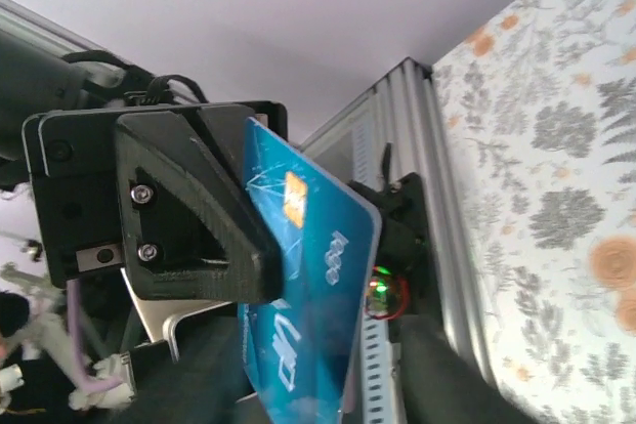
How much space is there between your fingertips and the blue credit card?
0.011 m

